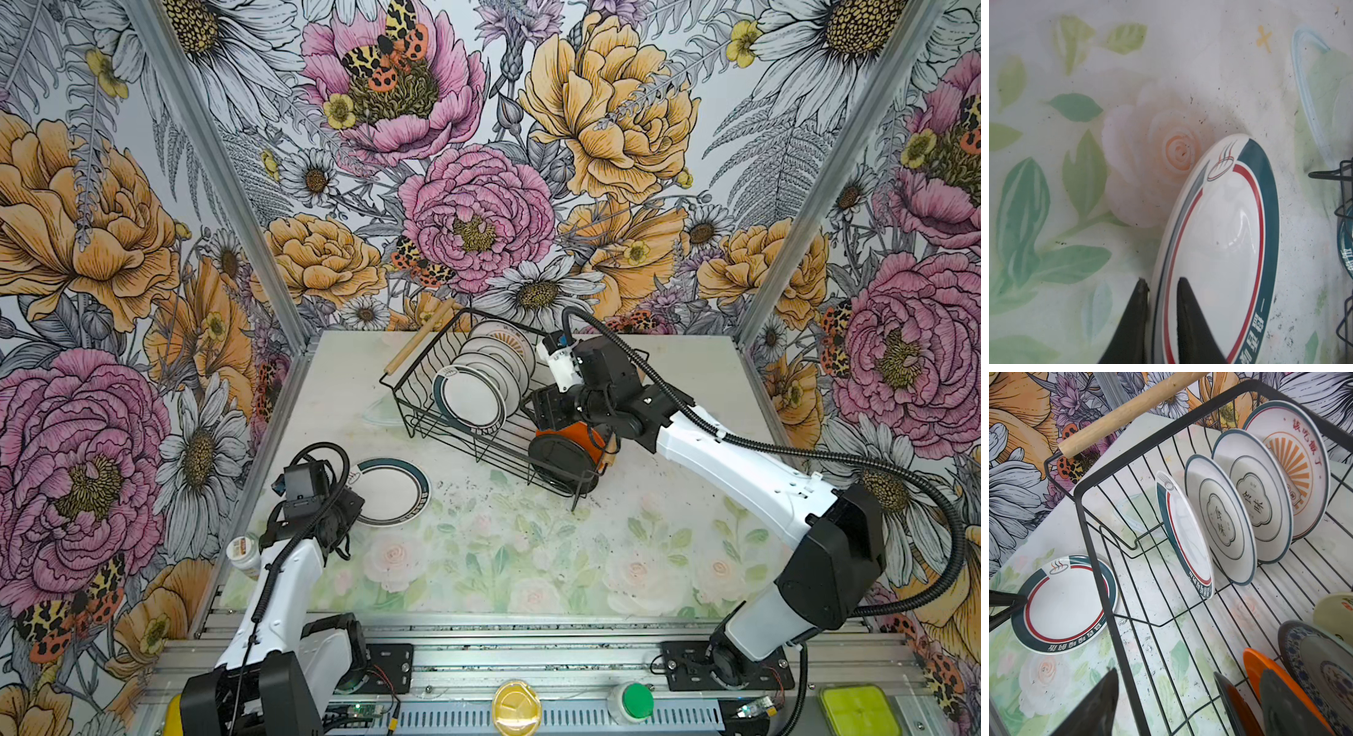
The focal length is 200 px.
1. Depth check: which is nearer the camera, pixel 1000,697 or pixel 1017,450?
pixel 1000,697
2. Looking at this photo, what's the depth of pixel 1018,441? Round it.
21 inches
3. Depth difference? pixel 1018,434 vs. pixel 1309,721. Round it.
19 inches
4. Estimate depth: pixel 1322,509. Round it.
9 inches
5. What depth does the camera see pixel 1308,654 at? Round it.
8 inches
